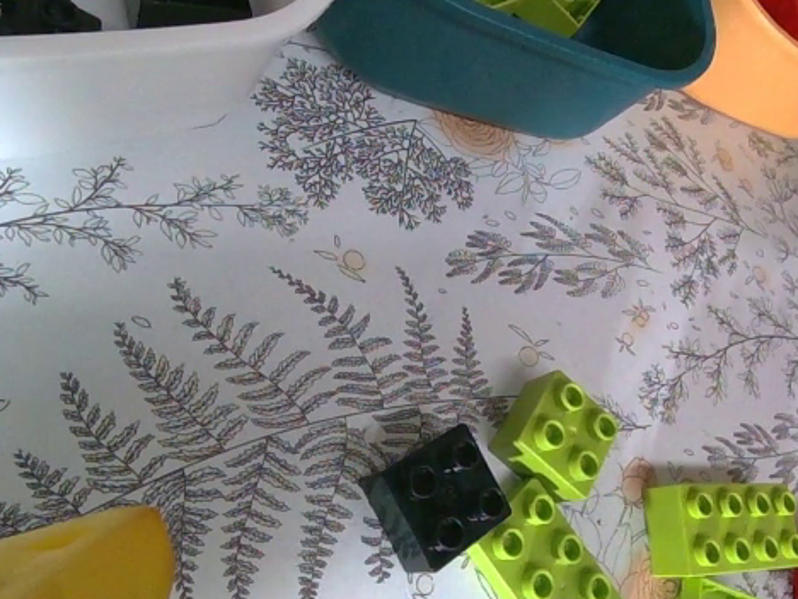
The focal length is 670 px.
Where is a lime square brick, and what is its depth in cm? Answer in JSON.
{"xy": [558, 430], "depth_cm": 21.6}
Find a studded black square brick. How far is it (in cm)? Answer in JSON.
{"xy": [439, 497], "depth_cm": 19.0}
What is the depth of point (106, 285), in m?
0.181
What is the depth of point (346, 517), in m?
0.193
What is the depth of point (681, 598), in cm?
24.0
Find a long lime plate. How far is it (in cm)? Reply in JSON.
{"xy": [558, 587], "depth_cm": 21.0}
